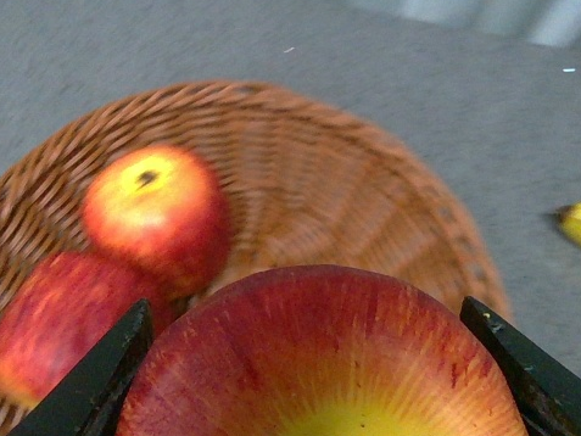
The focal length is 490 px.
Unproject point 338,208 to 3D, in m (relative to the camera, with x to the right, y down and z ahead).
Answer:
(0.026, -0.005, 0.271)

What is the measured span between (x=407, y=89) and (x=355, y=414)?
0.342m

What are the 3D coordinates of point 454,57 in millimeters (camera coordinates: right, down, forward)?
(136, -133, 411)

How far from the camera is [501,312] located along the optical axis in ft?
0.699

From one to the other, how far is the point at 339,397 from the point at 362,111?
307 millimetres

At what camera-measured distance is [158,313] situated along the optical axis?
0.643 feet

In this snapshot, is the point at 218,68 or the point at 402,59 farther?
the point at 402,59

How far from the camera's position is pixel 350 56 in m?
0.387

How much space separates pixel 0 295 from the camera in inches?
7.87

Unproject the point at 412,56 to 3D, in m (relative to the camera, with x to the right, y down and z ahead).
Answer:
(0.099, -0.132, 0.402)

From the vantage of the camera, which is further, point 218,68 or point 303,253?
point 218,68

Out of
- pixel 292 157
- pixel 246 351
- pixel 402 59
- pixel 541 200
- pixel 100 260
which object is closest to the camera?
pixel 246 351

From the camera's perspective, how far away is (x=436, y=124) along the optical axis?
0.362 meters

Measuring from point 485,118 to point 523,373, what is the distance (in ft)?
1.093

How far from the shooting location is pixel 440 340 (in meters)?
0.074

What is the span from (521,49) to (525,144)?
0.387ft

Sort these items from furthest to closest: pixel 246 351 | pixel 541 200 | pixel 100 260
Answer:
pixel 541 200 > pixel 100 260 > pixel 246 351

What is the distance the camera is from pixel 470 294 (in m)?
0.218

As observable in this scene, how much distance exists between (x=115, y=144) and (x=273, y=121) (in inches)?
3.30

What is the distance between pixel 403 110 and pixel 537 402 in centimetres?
31.2

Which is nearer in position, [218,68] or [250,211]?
[250,211]

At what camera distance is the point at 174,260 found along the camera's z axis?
7.98 inches

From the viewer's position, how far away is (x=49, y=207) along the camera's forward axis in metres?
0.222
